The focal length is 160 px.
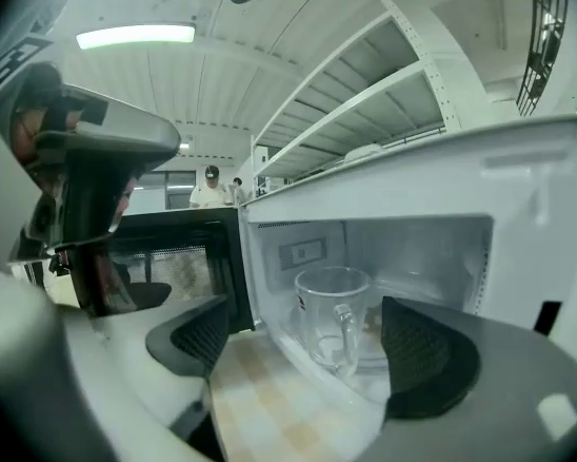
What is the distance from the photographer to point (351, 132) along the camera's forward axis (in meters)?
0.91

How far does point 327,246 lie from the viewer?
0.40m

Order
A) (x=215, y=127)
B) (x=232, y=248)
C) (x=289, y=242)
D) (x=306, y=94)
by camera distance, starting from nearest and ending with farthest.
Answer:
1. (x=232, y=248)
2. (x=289, y=242)
3. (x=306, y=94)
4. (x=215, y=127)

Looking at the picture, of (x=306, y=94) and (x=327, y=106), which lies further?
(x=327, y=106)

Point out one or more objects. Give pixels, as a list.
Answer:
- white microwave (422, 245)
- clear glass cup (333, 318)

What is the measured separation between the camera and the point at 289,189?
0.14 meters

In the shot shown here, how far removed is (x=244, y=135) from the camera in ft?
10.04

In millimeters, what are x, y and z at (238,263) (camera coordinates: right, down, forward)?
(-87, 56, 271)

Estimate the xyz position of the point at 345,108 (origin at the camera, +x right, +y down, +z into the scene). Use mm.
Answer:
(274, -610, 629)

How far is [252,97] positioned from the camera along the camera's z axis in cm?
204.4

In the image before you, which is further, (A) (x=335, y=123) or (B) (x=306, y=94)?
(B) (x=306, y=94)

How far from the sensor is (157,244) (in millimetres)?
220

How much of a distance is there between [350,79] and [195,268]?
1.38m

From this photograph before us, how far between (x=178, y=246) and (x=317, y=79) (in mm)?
1268

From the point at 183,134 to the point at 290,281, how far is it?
146.18 inches

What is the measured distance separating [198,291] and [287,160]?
1.39 m

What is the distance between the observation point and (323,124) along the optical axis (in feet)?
2.57

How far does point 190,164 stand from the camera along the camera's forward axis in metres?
4.09
